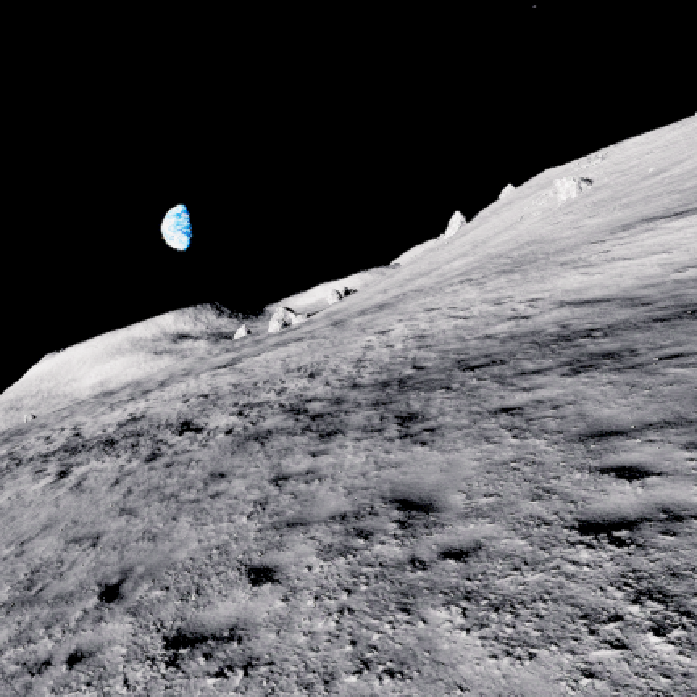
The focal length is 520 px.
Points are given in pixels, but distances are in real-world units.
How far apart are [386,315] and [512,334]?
17.8 metres

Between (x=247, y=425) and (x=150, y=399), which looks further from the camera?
(x=150, y=399)

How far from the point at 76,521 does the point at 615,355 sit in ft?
37.5

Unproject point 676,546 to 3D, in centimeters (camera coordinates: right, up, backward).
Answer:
(256, -152, -424)

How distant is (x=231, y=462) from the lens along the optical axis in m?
11.8

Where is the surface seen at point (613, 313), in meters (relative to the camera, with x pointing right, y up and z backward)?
(6.81, 0.94, -13.34)

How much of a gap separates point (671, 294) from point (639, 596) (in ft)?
38.3

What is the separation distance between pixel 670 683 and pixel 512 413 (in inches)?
219

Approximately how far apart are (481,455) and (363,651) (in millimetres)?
3583

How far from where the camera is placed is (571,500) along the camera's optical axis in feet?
17.7

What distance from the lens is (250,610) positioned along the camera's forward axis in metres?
5.46

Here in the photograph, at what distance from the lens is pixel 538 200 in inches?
2233

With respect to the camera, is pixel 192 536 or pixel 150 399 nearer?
pixel 192 536

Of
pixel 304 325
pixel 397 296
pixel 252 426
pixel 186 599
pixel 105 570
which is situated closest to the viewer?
pixel 186 599

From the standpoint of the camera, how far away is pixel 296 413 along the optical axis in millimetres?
14806

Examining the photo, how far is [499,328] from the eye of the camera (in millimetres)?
16957

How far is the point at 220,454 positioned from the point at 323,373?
8.15 metres

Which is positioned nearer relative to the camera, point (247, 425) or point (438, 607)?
point (438, 607)

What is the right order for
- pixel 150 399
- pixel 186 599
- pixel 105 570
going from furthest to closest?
pixel 150 399
pixel 105 570
pixel 186 599

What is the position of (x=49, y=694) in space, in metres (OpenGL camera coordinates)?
(-2.85, -3.26, -5.23)

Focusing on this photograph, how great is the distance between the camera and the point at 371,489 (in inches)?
294

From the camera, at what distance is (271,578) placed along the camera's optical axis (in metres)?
5.97

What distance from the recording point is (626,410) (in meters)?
7.15
